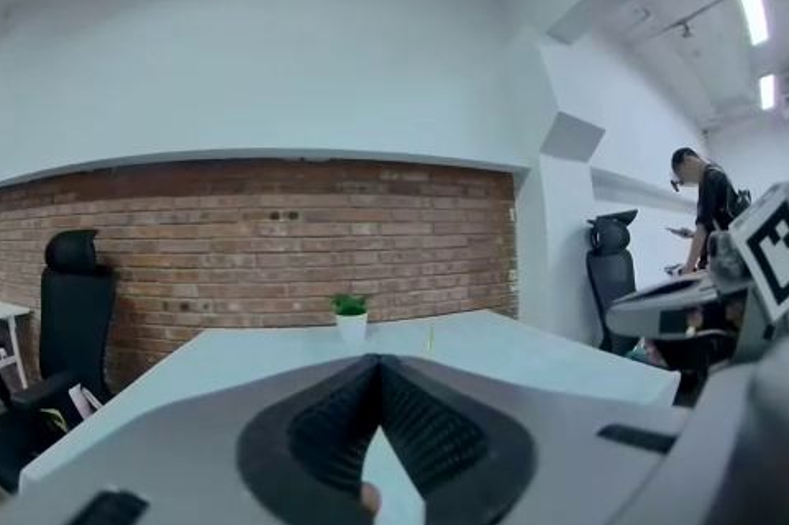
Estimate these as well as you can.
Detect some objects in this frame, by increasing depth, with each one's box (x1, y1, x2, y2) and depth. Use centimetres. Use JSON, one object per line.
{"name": "small white table", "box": [20, 312, 679, 487], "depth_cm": 69.6}
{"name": "green potted plant", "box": [331, 294, 367, 346], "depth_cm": 77.3}

